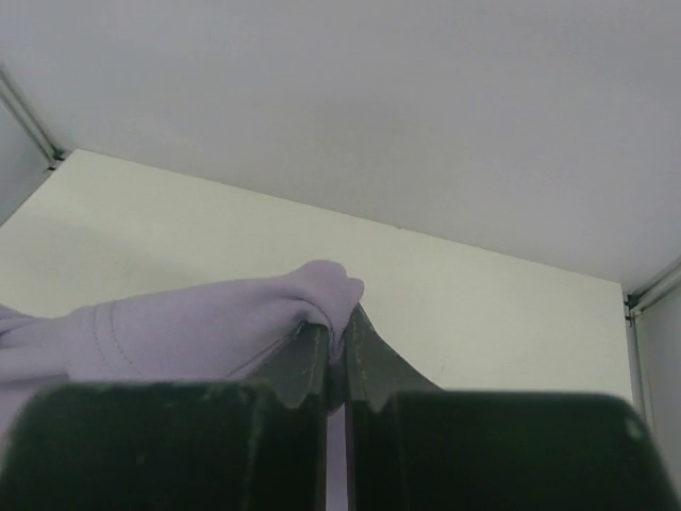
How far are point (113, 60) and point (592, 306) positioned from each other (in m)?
0.92

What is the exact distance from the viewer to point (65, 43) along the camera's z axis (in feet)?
2.17

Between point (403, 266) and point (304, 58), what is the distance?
1.286 ft

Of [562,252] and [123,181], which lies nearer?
[562,252]

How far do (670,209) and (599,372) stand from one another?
27.8 cm

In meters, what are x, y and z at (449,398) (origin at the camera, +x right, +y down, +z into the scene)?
(0.009, 0.011, 0.033)

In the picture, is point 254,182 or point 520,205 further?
point 254,182

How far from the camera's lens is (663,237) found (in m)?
0.63

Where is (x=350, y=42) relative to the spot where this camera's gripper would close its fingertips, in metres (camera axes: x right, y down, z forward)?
(0.016, -0.296, 0.378)

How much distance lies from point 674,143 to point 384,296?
0.45 metres

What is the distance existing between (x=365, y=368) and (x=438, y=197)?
2.133ft

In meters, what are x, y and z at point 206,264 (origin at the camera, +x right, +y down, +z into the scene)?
(-0.233, 0.007, 0.735)

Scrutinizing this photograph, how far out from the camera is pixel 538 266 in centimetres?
79.3

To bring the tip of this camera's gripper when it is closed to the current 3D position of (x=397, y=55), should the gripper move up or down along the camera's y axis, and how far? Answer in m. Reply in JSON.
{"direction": "up", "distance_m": 0.276}

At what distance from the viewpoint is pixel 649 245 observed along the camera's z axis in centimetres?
65.2

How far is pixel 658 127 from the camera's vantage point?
0.50 meters

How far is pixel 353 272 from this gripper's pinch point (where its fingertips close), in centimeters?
60.6

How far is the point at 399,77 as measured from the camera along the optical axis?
1.790ft

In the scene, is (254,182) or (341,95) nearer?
(341,95)

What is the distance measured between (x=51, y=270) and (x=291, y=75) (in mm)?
518

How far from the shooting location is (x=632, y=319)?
2.405 feet

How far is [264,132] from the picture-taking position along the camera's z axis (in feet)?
2.29

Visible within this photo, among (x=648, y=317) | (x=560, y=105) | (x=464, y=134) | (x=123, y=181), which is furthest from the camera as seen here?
(x=123, y=181)

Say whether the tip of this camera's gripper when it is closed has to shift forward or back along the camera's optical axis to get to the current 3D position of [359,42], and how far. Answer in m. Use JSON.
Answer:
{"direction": "forward", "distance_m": 0.375}

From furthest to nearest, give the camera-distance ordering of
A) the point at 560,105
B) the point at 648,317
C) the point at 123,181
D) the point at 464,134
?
the point at 123,181 → the point at 648,317 → the point at 464,134 → the point at 560,105

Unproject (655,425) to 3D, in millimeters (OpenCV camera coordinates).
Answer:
(472, 245, 612)

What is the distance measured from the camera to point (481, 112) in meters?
0.55
